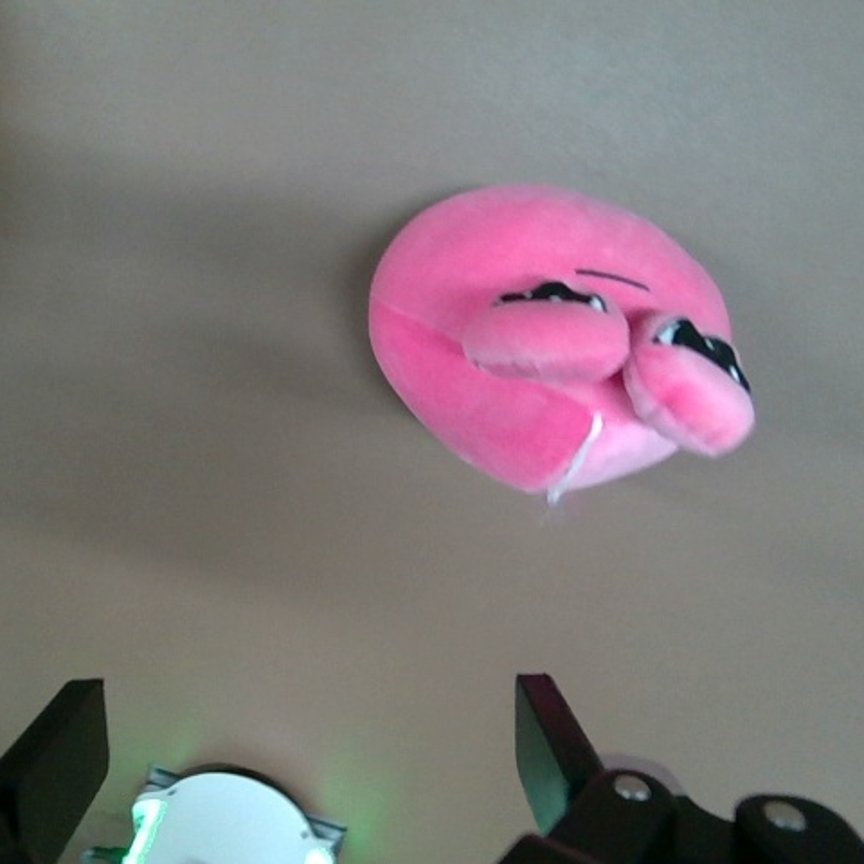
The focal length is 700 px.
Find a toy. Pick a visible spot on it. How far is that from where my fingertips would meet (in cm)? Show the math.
Where the fingertips would meet: pixel (311, 688), depth ≈ 16.4 cm
Toy: pixel (546, 332), depth ≈ 24.9 cm
Ahead = object depth - fingertip depth = 24.9 - 16.4 = 8.5 cm
Right of the fingertips ≈ 7.8 cm
Down from the fingertips ≈ -9.6 cm
Straight-line distance = sqrt(ahead^2 + right^2 + down^2) = sqrt(8.5^2 + 7.8^2 + (-9.6)^2) = 15.0 cm
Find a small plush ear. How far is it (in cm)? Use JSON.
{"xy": [686, 386], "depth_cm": 25.5}
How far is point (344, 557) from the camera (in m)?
0.515
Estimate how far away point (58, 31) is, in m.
0.413
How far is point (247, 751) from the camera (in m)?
0.605
